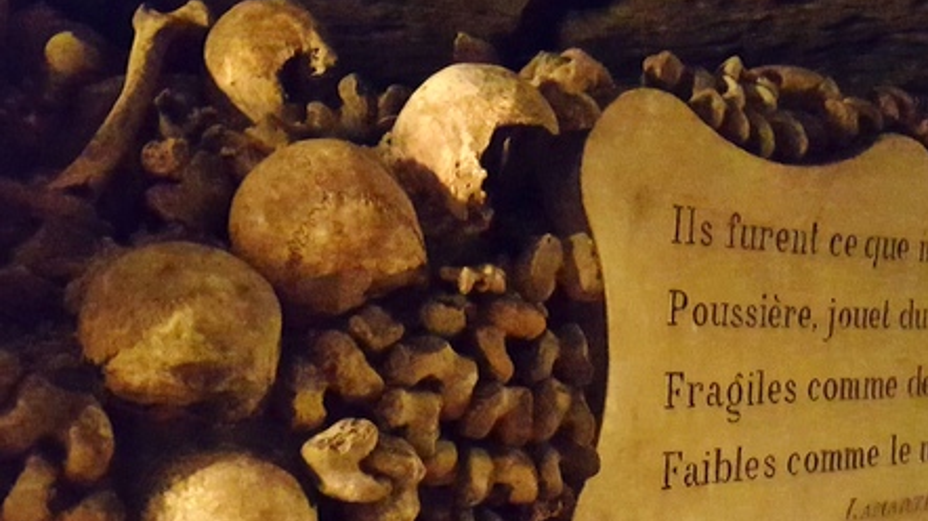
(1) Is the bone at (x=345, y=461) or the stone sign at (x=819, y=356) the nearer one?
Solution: bone
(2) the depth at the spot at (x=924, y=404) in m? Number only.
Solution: 1.75
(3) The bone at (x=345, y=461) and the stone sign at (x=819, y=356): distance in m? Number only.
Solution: 0.54
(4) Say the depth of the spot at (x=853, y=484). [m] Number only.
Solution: 1.68
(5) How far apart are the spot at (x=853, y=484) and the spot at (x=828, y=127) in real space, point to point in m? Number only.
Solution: 0.34
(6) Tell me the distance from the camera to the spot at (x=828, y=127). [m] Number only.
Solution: 1.62
